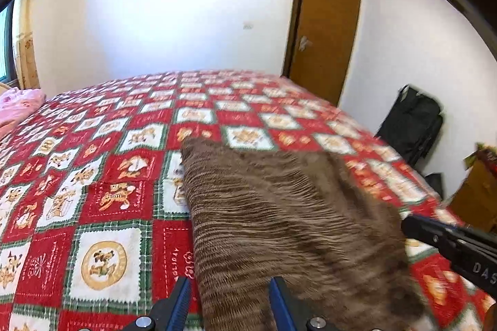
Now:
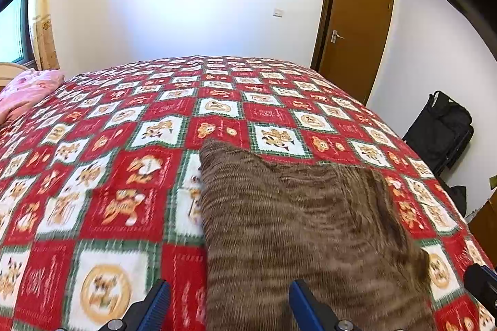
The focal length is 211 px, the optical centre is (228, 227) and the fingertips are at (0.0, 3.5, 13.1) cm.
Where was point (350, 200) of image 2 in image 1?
[310, 175]
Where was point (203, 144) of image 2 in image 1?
[183, 143]
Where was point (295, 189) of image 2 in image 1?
[261, 169]
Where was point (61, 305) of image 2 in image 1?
[62, 280]
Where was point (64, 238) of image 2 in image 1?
[64, 226]
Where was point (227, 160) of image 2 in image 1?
[204, 149]
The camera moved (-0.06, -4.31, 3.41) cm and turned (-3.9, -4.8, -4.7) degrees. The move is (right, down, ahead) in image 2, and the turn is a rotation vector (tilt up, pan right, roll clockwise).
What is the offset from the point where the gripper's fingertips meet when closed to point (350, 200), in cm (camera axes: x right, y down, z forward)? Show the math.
Match in image 1: (310, 175)
Lens distortion: noticeable, but triangulation still works here
With the camera's turn undone = (310, 175) rotated by (3.9, 4.8, 4.7) degrees = (338, 165)
Disparity in y = 165 - 200 = -35 px
Pixels from centre = 165 - 227 = -62 px
Depth = (focal length * move down - pixels from centre * move ahead) / disparity = (211 * (-4.31) - (-62) * 3.41) / (-35) = (-909.41 - (-211.42)) / (-35) = -697.99 / (-35) = 19.9 cm
Right of the camera: about 13.1 cm
Down from the camera: about -2.9 cm
From the fingertips = (right, down, depth) - fingertips = (13.1, -2.9, 19.9) - (0.0, 3.5, 13.1) = (13.1, -6.4, 6.8) cm
If I closed now, would that point be between the fingertips? no
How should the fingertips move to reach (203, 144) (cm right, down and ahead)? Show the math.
Match in image 1: (183, 143)
Lens distortion: too large to triangulate
Estimated depth: about 21.5 cm
Right of the camera: about -2.7 cm
Down from the camera: about -8.9 cm
From the fingertips = (right, down, depth) - fingertips = (-2.7, -8.9, 21.5) - (0.0, 3.5, 13.1) = (-2.7, -12.4, 8.4) cm
If I closed now, would that point be between the fingertips? no
